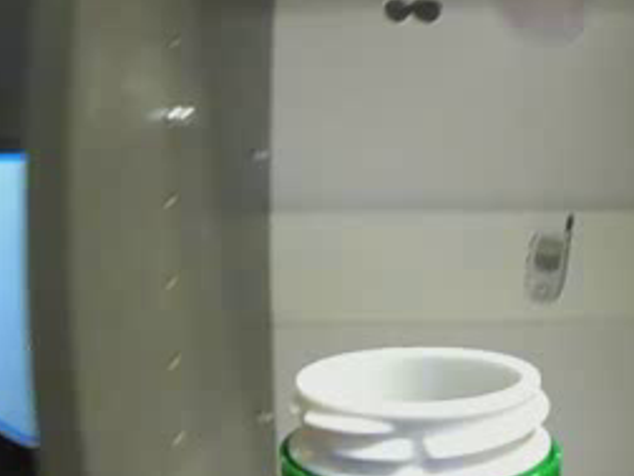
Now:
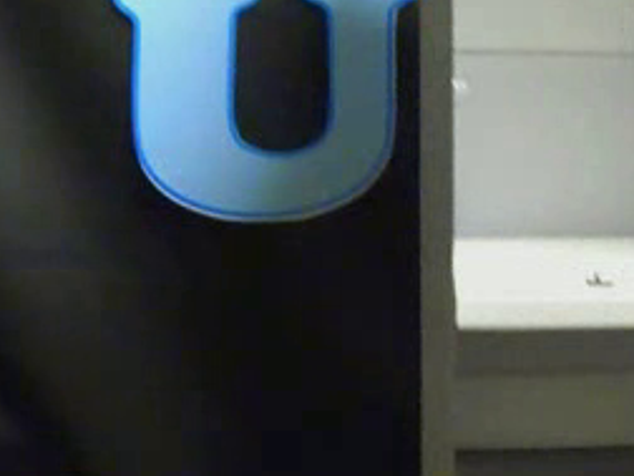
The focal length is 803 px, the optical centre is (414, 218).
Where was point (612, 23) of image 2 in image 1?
[488, 281]
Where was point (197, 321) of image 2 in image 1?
out of view
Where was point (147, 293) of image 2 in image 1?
out of view
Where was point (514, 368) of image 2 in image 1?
out of view
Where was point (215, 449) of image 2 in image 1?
out of view
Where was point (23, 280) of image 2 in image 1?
out of view
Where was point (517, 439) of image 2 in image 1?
out of view
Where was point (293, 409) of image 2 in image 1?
out of view
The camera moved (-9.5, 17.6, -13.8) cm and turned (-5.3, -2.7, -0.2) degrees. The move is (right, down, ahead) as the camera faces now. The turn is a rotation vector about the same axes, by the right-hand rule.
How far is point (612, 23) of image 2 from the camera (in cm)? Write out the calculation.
Same point in image 1: (488, 281)
Lens distortion: too large to triangulate
Depth by eye ~ 62.9 cm
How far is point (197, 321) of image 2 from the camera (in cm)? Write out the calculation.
Same point in image 1: out of view, so can't triangulate
Depth by eye ~ 79.6 cm
